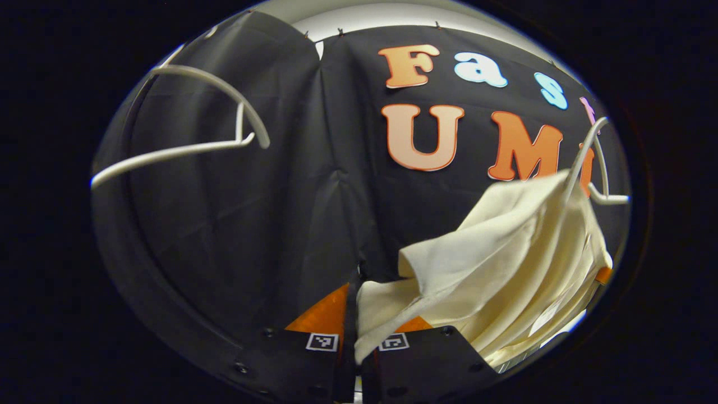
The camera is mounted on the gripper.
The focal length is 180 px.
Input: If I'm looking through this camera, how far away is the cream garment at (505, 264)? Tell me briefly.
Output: The cream garment at (505, 264) lies at roughly 9.8 centimetres from the camera.
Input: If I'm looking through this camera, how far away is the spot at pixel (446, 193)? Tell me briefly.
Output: The spot at pixel (446, 193) lies at roughly 69.8 centimetres from the camera.
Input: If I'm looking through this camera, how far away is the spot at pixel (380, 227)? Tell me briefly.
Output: The spot at pixel (380, 227) lies at roughly 98.4 centimetres from the camera.
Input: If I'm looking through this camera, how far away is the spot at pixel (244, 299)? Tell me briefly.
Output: The spot at pixel (244, 299) lies at roughly 44.4 centimetres from the camera.
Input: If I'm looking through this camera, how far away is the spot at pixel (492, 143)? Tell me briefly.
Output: The spot at pixel (492, 143) lies at roughly 53.2 centimetres from the camera.
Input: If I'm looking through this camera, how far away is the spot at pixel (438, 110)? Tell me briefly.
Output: The spot at pixel (438, 110) lies at roughly 59.5 centimetres from the camera.
